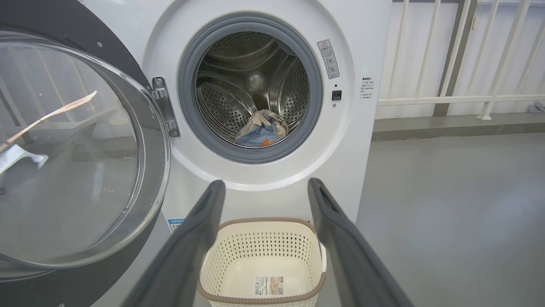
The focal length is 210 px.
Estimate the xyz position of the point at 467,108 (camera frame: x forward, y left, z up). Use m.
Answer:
(1.429, -1.407, 0.281)

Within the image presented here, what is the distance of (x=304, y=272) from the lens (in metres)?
0.546

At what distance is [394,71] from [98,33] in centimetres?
141.9

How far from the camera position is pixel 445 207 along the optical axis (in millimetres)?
723

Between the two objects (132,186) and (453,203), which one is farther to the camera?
(453,203)

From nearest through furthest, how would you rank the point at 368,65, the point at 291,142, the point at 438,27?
the point at 368,65
the point at 291,142
the point at 438,27

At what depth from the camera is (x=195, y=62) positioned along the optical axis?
41.7 cm

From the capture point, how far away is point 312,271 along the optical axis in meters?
0.511

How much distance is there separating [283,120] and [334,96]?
0.746 feet

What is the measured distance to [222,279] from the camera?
1.776 ft

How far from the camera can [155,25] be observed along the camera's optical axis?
1.214ft

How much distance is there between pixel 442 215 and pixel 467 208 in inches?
4.53

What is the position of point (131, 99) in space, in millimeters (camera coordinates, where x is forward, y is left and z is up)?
(311, 211, 72)

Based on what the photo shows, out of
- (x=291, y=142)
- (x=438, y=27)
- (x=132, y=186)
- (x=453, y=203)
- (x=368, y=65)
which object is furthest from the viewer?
(x=438, y=27)

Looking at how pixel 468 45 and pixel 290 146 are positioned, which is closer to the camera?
pixel 290 146

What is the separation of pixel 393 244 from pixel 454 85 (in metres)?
1.351

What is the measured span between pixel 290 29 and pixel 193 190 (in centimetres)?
43.9

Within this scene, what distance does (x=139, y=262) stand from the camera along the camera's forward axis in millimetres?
613

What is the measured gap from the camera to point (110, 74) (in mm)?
272

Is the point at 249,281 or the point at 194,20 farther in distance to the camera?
the point at 249,281

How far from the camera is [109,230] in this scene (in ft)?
0.954

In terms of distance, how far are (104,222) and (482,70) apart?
6.463 ft

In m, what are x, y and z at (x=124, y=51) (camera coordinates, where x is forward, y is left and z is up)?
(0.329, 0.237, 0.156)
